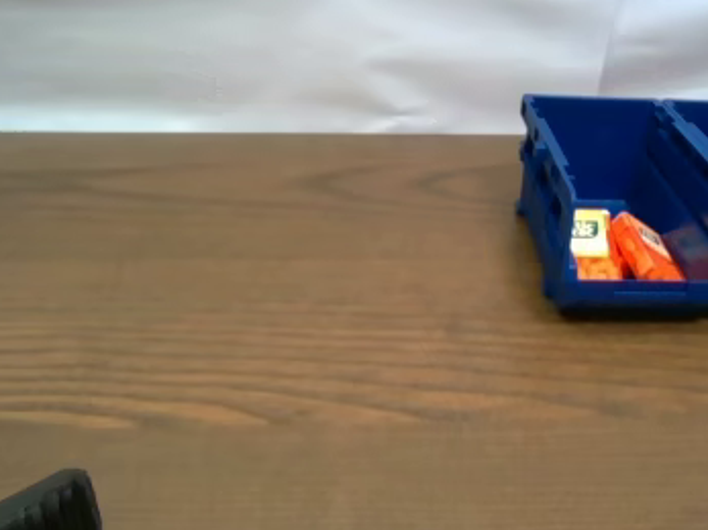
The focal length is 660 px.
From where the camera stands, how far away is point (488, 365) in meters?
0.351

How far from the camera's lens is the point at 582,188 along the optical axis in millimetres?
487

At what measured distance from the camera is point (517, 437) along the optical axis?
12.18 inches

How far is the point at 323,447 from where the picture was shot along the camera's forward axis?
1.012 ft

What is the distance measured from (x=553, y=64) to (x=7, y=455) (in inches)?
19.50

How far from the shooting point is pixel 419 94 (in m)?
0.590

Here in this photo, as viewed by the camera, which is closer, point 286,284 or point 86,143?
point 286,284

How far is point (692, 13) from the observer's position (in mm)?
538

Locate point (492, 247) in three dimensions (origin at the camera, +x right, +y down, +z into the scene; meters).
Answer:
(0.096, -0.012, 0.449)

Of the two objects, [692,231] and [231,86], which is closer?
[692,231]

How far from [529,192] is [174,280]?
238 millimetres

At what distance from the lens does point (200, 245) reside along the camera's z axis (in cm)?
45.7

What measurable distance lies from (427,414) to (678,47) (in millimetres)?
429

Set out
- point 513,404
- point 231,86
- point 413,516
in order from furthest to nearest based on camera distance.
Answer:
point 231,86 > point 513,404 > point 413,516

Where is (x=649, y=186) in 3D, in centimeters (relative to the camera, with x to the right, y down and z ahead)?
(20.7, -5.5, 44.7)

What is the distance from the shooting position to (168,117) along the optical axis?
0.615 m

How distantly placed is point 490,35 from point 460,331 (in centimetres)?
30.1

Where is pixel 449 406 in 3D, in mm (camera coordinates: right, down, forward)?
(49, 71, 327)

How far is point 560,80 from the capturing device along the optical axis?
1.887ft

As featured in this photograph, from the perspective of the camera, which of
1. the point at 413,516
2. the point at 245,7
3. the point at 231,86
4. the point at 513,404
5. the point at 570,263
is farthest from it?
the point at 231,86

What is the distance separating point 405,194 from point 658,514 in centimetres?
30.5

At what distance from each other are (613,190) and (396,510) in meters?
0.315

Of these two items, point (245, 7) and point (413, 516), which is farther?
point (245, 7)
